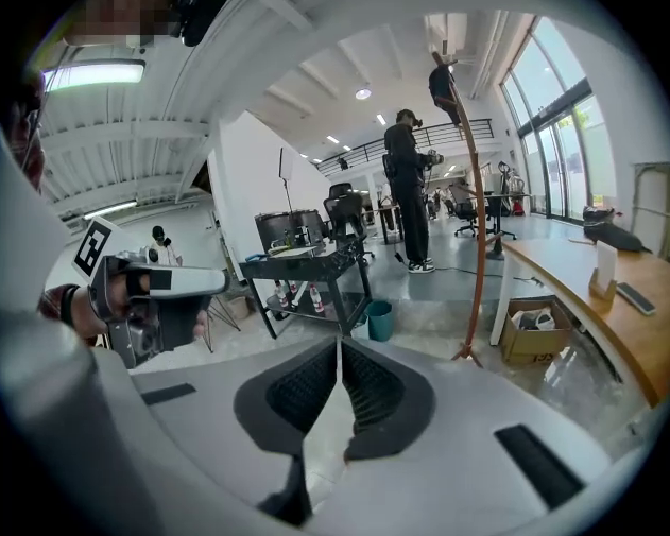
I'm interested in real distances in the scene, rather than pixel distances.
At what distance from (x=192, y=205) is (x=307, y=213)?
3.75 m

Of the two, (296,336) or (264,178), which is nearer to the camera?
(296,336)

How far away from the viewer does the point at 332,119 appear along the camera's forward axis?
14.404ft

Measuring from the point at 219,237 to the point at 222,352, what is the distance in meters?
4.30

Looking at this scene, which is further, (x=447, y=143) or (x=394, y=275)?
(x=447, y=143)

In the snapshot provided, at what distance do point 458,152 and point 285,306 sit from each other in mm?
6690

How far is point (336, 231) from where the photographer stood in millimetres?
2177

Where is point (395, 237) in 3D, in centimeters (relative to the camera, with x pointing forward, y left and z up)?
(364.1, -144.3, 73.1)

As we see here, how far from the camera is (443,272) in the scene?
1.49 metres

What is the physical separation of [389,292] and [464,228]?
2.57m

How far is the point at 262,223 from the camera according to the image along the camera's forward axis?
211.3 cm

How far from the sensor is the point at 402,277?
63.57 inches

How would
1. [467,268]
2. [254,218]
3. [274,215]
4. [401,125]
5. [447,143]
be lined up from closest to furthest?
[401,125] → [467,268] → [254,218] → [274,215] → [447,143]

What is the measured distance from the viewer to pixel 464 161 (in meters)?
4.09

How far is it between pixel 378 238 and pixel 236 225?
3.26 metres

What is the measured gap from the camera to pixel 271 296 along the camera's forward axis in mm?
2043

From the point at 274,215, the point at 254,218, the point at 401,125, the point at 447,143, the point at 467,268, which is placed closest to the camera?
the point at 401,125

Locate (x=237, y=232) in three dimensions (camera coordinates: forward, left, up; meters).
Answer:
(1.665, 1.129, 0.398)

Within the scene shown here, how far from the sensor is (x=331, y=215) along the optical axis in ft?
6.92

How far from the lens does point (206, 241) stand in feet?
13.38

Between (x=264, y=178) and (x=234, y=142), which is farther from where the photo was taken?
(x=264, y=178)

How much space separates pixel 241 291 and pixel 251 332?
864 mm

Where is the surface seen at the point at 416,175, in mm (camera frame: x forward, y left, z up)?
(1242, -747, 841)
